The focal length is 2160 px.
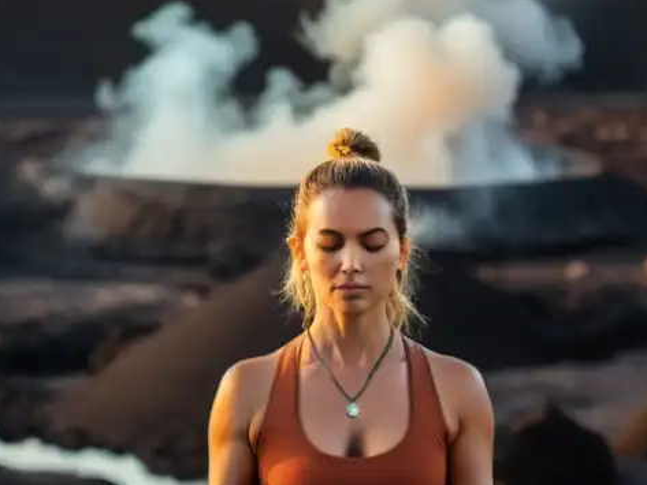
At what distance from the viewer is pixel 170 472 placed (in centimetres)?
1863

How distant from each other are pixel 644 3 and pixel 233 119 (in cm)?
3406

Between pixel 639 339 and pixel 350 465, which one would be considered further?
pixel 639 339

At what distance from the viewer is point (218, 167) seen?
116 ft

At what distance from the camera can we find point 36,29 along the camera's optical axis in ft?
207

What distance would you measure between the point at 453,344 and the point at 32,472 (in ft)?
20.9

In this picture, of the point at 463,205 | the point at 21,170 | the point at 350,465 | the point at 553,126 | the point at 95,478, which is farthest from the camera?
the point at 553,126

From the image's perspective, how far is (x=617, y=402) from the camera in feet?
71.3

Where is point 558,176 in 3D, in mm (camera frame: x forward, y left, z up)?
(33830, -3691, 1030)

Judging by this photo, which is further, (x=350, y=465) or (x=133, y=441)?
(x=133, y=441)

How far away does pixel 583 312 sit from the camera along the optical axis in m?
25.9

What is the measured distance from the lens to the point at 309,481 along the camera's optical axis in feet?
18.6

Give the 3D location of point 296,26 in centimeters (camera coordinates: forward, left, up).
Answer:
(6290, 79, 627)

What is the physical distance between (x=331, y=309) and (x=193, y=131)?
31.5m

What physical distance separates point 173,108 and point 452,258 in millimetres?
10885

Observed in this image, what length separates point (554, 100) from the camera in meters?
60.8

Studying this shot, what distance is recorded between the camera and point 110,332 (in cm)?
2497

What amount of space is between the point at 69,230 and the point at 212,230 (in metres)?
2.91

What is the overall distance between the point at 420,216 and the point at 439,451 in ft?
78.6

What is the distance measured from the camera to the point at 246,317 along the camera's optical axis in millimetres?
20897

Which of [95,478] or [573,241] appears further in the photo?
[573,241]

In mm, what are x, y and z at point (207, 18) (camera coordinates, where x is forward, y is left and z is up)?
(63176, 3384, 6530)

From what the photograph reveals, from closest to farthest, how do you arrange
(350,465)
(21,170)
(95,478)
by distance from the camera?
1. (350,465)
2. (95,478)
3. (21,170)
